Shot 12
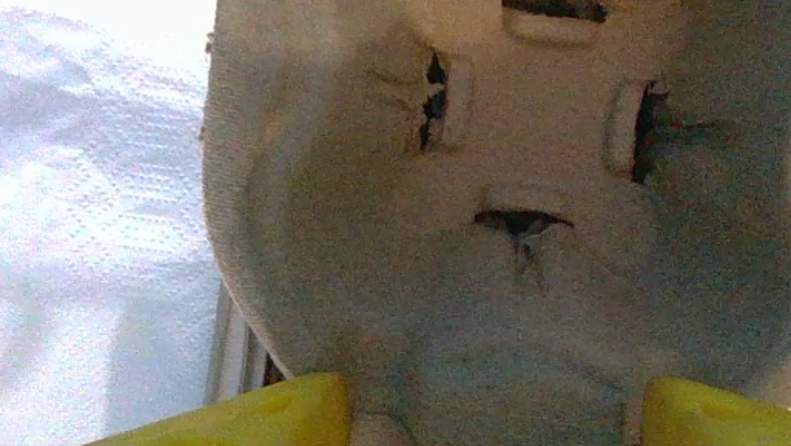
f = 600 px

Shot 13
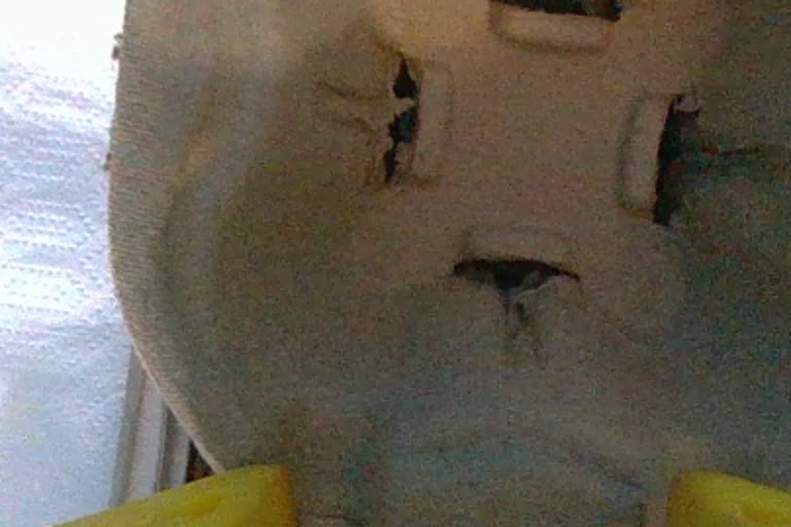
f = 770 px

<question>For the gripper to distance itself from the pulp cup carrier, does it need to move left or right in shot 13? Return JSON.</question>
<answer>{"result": "left"}</answer>
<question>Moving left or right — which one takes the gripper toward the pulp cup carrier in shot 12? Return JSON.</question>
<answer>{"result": "right"}</answer>
